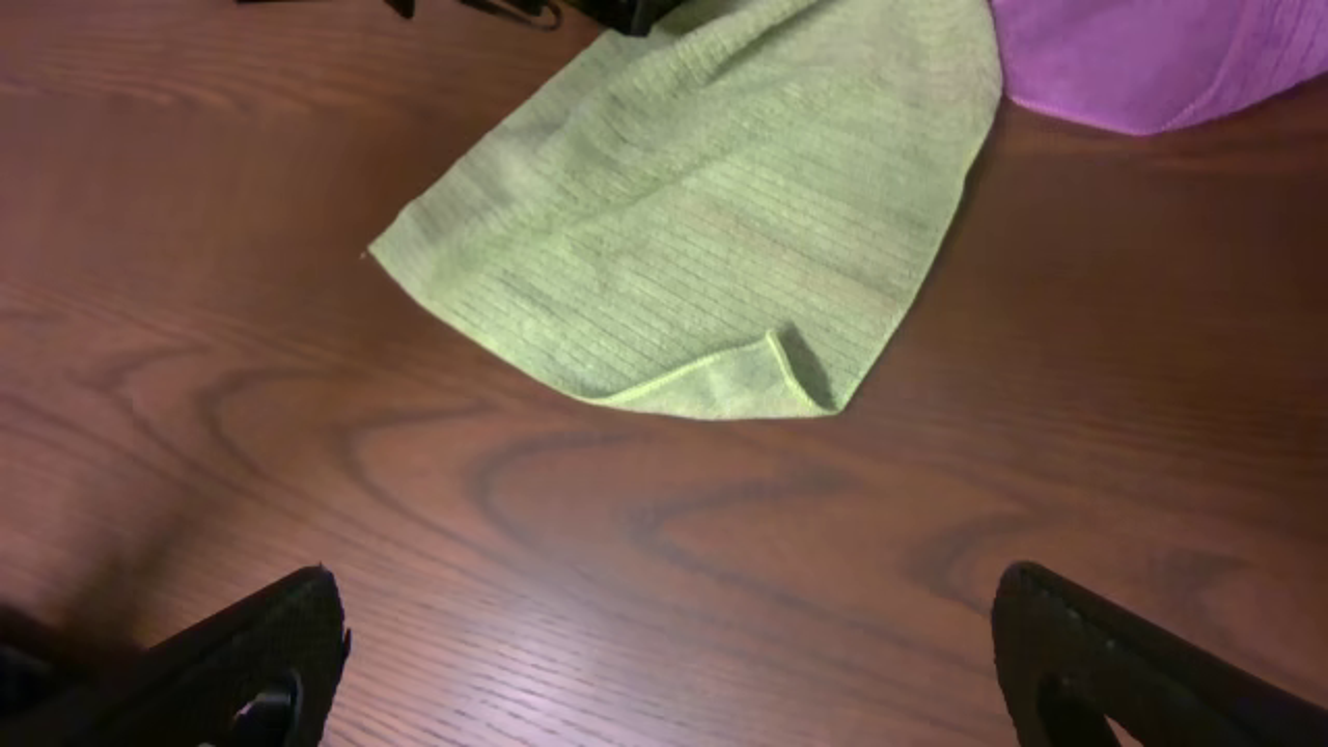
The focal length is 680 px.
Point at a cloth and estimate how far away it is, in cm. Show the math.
Location: (706, 208)
Opposite edges: (405, 209), (957, 209)
Apparent size = 957 − 405 = 552 px
True size ≈ 32.6 cm
Distance from the camera = focal length × true size ÷ apparent size = 680 × 32.6 ÷ 552 = 40.2 cm
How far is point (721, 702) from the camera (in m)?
0.313
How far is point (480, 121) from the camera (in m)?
0.436
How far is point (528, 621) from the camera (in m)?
0.346
